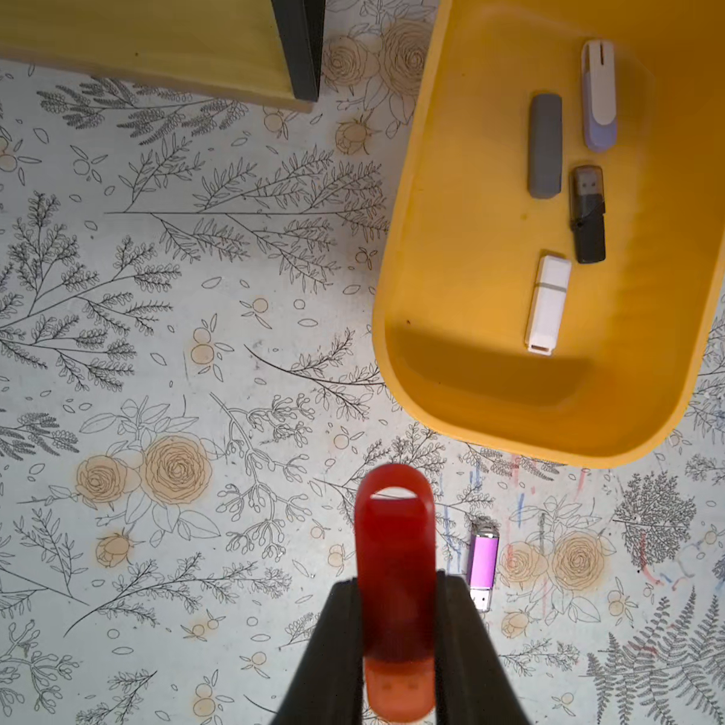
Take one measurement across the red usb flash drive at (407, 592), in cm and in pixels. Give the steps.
Real size ≈ 1.5 cm
Edge pixels: (360, 593), (434, 592)
Size in pixels = √((434 − 360)² + (593 − 592)²) = 74 px
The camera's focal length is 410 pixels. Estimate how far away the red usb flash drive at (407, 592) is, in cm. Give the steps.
Distance = focal length × real size / size in pixels = 410 × 1.5 / 74 = 8.3 cm
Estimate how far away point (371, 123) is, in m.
0.235
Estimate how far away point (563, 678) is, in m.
0.277
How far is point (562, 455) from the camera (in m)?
0.195
